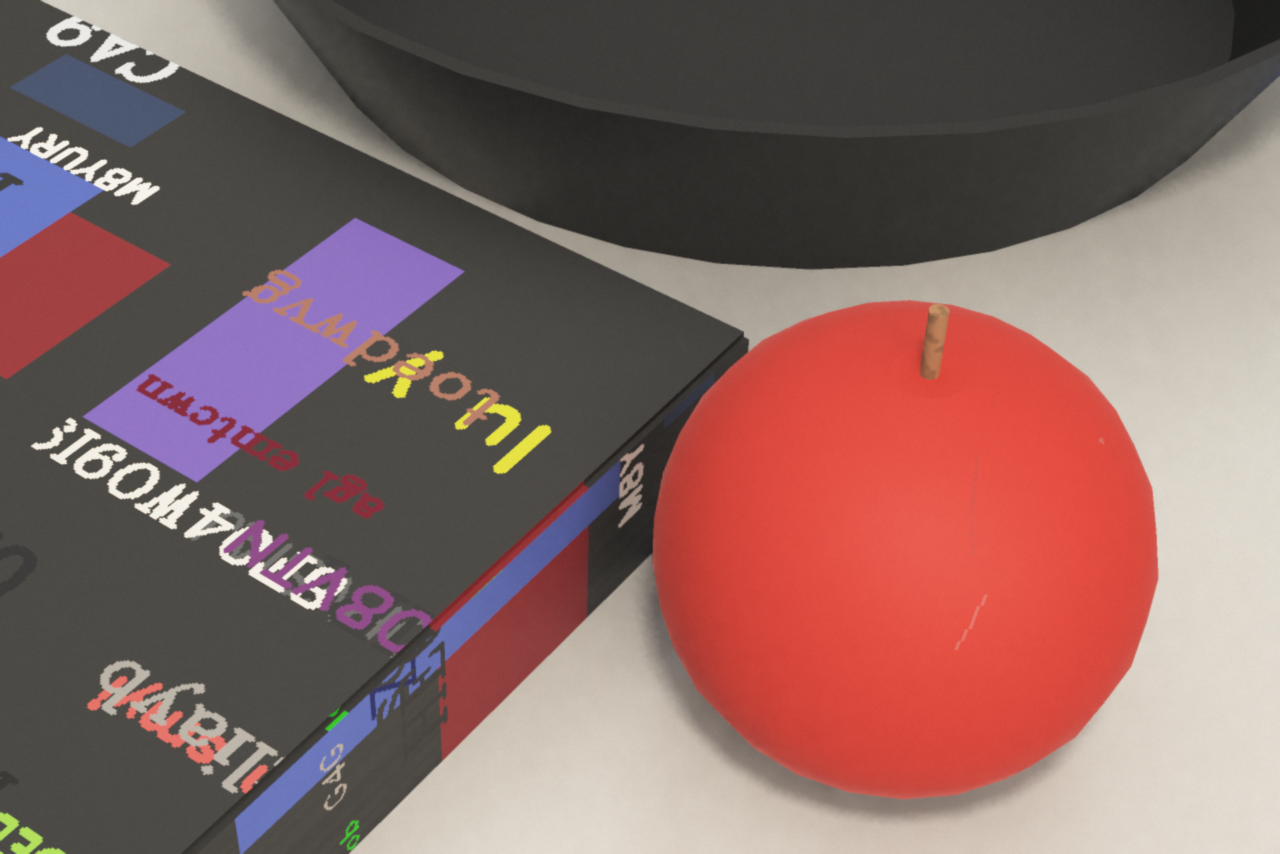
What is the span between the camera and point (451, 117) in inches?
14.84

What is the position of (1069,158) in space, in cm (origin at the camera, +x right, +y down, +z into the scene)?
(7.0, -4.4, 36.7)

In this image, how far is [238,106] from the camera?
1.238 feet

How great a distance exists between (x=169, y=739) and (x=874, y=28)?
0.230m

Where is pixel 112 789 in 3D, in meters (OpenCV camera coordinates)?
(-0.064, 0.044, 0.271)

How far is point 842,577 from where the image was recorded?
269 mm

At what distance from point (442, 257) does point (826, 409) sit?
0.093 metres

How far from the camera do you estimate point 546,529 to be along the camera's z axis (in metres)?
0.307

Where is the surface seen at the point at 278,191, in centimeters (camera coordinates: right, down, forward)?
(-5.8, -3.8, 36.0)

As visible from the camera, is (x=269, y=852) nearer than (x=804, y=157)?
Yes

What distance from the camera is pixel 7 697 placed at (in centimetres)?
28.1

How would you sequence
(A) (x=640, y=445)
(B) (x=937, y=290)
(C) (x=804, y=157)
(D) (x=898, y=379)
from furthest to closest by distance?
1. (B) (x=937, y=290)
2. (C) (x=804, y=157)
3. (A) (x=640, y=445)
4. (D) (x=898, y=379)

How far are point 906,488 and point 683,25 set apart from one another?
0.196 meters

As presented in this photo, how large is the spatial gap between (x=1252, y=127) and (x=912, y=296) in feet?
0.291

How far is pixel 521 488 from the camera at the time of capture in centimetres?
31.1

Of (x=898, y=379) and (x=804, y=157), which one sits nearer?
(x=898, y=379)

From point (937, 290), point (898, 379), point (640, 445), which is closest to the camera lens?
point (898, 379)

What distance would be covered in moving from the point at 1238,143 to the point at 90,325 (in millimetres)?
220

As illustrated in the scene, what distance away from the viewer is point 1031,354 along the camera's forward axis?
0.944 ft

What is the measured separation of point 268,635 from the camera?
290mm

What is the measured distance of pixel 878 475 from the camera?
10.67 inches

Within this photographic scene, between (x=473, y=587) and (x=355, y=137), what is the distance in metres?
0.146
